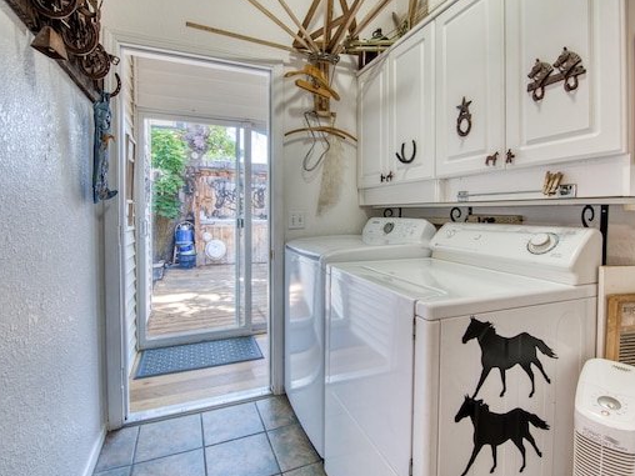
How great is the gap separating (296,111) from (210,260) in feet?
7.63

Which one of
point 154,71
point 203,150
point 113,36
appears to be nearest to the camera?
point 113,36

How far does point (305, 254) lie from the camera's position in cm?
174

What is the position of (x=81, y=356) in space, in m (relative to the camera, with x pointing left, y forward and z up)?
(1.04, 1.52, -0.52)

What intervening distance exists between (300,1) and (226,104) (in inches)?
49.6

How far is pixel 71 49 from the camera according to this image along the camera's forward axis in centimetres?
120

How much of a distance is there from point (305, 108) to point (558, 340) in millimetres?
1860

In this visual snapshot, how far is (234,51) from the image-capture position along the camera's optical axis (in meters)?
2.01

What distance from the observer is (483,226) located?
147cm

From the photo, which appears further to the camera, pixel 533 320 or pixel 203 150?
pixel 203 150

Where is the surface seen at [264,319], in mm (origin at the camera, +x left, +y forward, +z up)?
(540, 3474, -832)

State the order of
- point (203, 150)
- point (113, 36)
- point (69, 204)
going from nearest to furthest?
point (69, 204)
point (113, 36)
point (203, 150)

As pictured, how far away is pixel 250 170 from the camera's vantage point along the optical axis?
3.21m

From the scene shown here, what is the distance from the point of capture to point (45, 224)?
1149 mm

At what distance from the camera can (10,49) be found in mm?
920

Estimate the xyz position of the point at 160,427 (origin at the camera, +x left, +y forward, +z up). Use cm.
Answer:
(88, 193, -107)

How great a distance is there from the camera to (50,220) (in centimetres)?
119

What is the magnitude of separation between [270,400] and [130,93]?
2.55m

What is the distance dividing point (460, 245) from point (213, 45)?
1.78 metres

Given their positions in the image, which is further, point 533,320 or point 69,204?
point 69,204

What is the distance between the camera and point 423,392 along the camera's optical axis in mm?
863

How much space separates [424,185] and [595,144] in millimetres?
811
